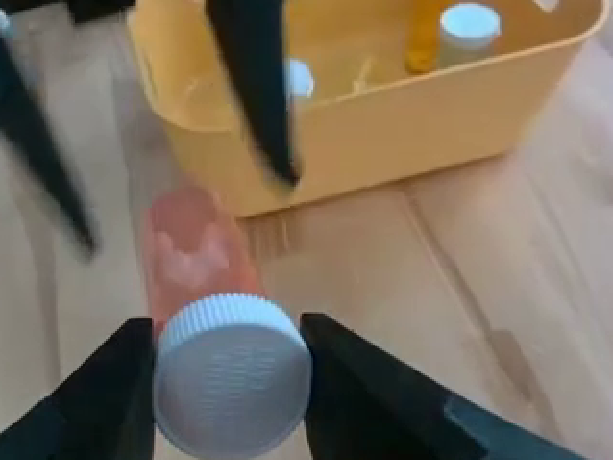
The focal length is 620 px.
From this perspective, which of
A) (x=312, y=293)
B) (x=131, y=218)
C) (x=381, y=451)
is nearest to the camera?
(x=381, y=451)

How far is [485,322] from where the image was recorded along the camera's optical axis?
0.286 meters

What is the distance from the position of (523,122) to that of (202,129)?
6.04 inches

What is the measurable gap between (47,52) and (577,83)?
1.086 feet

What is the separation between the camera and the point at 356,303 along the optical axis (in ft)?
0.959

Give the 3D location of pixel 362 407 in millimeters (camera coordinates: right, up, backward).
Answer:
(7, -22, -80)

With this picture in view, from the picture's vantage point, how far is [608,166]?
1.111ft

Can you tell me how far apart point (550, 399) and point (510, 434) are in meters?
0.213

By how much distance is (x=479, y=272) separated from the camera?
11.89 inches

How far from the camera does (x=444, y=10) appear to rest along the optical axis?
1.037ft

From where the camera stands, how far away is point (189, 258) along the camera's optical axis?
116mm

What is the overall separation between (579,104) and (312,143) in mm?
167

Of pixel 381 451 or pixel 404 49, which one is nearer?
pixel 381 451

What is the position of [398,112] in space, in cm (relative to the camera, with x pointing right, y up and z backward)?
(3.7, 4.9, -27.9)

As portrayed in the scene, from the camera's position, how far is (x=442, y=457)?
65 millimetres

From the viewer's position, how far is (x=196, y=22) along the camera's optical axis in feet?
1.162

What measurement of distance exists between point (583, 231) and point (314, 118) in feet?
0.457

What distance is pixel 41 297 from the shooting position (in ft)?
0.968

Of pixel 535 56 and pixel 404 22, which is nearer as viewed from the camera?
pixel 535 56

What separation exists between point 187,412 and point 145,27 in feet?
0.896

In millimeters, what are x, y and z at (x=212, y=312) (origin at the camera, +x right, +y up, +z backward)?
(-14, -12, -93)

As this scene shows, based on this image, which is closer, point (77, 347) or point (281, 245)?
point (77, 347)

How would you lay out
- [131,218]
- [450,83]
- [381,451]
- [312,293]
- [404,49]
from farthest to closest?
[404,49] → [131,218] → [312,293] → [450,83] → [381,451]
